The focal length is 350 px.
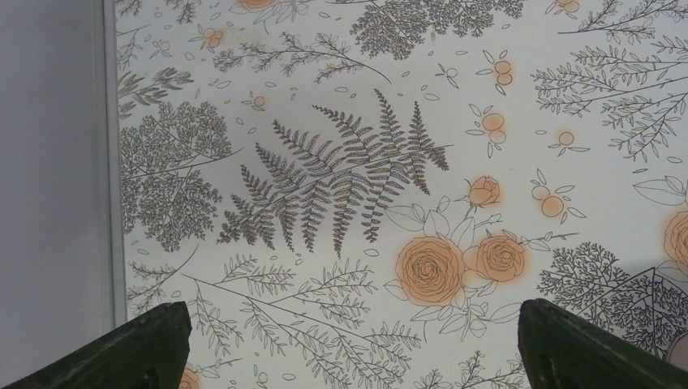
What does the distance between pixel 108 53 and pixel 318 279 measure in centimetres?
24.6

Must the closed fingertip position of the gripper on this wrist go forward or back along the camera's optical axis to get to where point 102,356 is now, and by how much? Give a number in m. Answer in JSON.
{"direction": "back", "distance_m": 0.030}

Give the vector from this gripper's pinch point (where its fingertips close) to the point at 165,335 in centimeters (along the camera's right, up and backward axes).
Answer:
(-4.5, 0.0, 1.1)

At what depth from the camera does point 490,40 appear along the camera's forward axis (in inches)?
8.89

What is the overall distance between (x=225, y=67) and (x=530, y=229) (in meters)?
0.23

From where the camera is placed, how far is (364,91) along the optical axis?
0.768 feet

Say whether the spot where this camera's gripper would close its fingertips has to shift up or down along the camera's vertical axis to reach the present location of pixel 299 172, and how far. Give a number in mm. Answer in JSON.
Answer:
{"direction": "up", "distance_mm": 49}

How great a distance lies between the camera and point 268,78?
0.25 metres

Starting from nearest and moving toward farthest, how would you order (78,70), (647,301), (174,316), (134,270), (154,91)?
(174,316), (647,301), (134,270), (154,91), (78,70)

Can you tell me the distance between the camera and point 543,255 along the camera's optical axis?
0.655 ft

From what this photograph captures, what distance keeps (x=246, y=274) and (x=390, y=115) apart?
0.456 ft

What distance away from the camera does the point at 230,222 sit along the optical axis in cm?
23.4

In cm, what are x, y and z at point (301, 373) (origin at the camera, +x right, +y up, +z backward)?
(-2.7, -10.8, -21.1)

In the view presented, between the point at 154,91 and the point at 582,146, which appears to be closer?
the point at 582,146

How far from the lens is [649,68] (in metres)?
0.21

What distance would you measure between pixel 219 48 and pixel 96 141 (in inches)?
5.16

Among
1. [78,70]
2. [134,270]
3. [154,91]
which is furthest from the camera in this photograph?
[78,70]

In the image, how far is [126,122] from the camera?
0.857ft

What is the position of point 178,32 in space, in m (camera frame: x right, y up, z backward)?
(-0.128, 0.124, -0.267)

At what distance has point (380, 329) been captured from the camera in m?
0.21

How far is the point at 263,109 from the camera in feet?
0.80

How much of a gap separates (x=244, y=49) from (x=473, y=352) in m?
0.25

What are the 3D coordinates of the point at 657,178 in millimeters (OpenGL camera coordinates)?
(177, 8, -197)

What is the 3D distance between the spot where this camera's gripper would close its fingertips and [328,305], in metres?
0.12

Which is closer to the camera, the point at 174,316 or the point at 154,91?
the point at 174,316

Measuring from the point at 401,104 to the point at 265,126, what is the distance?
0.09m
